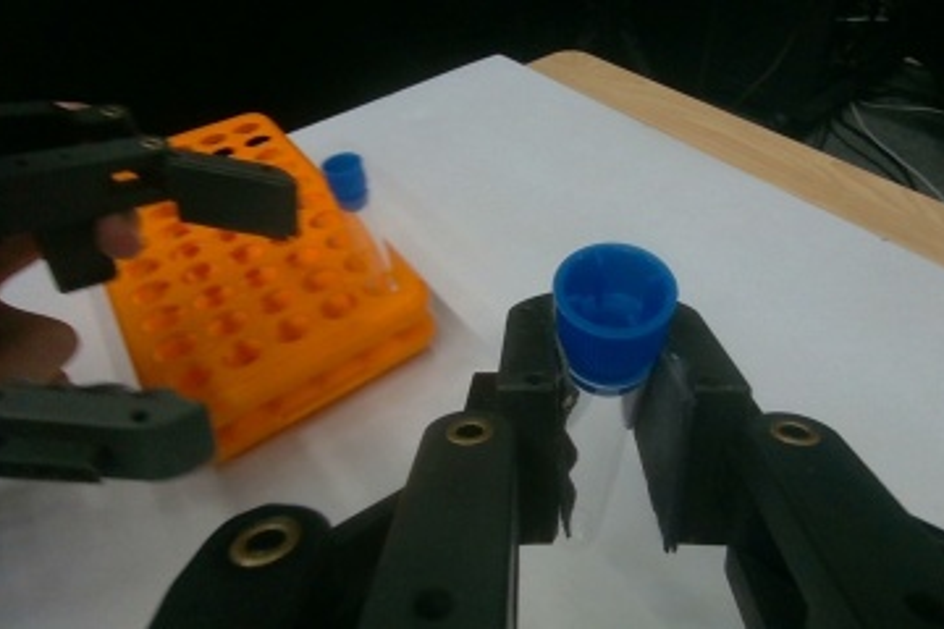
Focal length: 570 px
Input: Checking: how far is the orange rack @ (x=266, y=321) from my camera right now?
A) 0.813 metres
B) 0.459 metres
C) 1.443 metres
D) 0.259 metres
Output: D
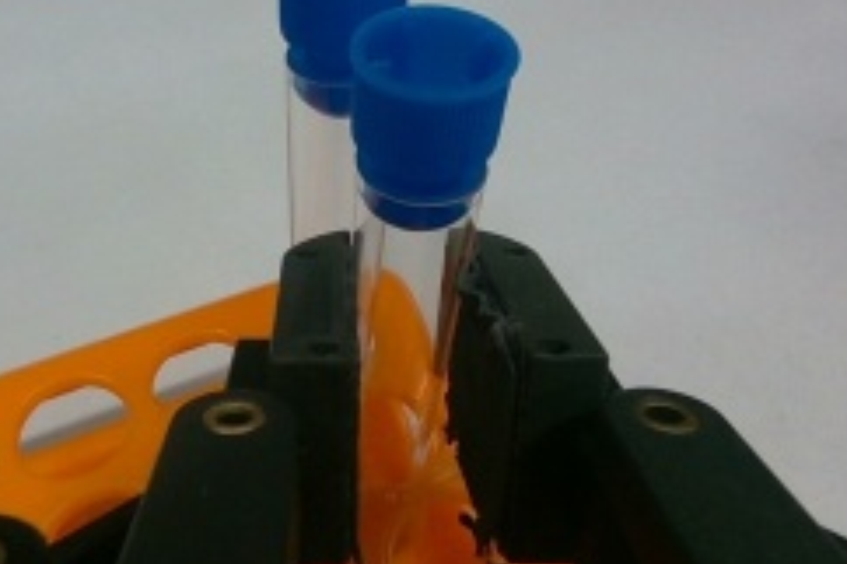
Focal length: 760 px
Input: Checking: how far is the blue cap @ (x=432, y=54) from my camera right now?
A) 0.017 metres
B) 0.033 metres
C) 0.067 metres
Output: C
